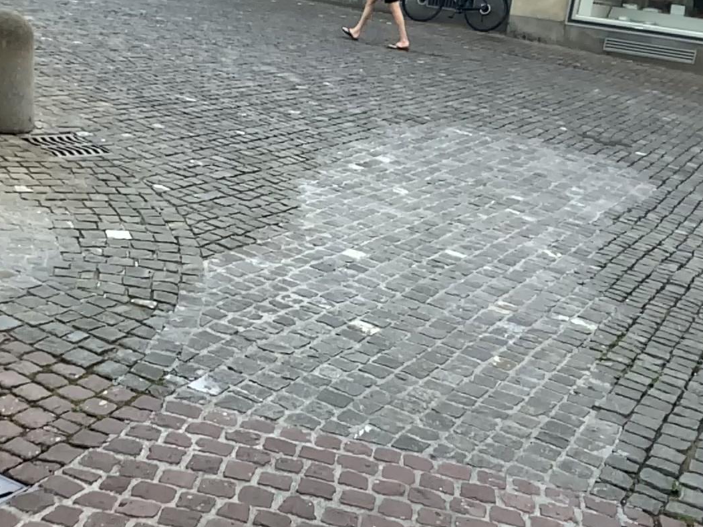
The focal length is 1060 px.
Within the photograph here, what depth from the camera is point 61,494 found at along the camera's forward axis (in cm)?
259

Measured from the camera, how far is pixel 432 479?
308 cm

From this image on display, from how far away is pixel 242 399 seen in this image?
11.1ft

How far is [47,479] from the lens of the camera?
104 inches

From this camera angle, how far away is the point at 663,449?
3.69 metres

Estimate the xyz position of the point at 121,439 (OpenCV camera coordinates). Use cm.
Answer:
(-65, 50, 295)

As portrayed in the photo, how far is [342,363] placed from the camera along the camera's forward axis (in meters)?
3.84

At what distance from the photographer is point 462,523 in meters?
2.86

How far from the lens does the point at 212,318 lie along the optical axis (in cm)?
400

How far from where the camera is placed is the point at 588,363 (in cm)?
437
